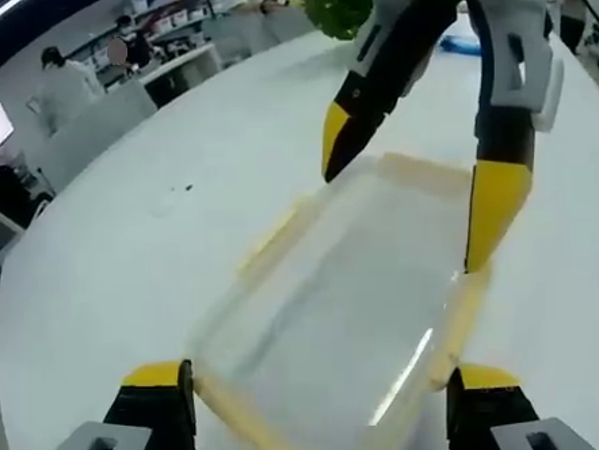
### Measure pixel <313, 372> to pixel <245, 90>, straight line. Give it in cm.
About 66.3 centimeters apart.

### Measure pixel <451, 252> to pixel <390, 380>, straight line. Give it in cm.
About 11.5 centimeters apart.

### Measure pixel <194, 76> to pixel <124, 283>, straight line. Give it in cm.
About 345.5 centimeters apart.

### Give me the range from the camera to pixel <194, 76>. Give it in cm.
Looks like 298.5 centimeters.

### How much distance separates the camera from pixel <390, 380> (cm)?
Somewhere near 15.4 centimeters.

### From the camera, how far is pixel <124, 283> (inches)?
The camera is 11.0 inches from pixel <124, 283>.

